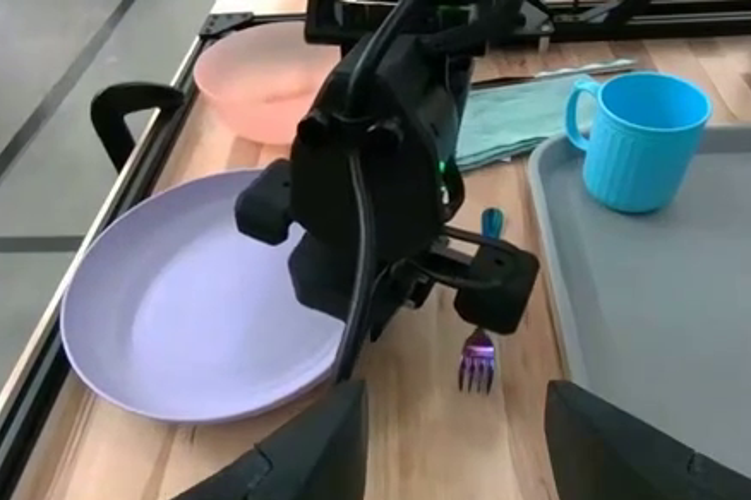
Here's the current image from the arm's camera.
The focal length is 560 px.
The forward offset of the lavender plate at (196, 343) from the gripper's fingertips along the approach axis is 29 centimetres.
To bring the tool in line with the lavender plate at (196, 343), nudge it left.
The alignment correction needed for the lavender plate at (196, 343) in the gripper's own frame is 18 centimetres left and 11 centimetres down.
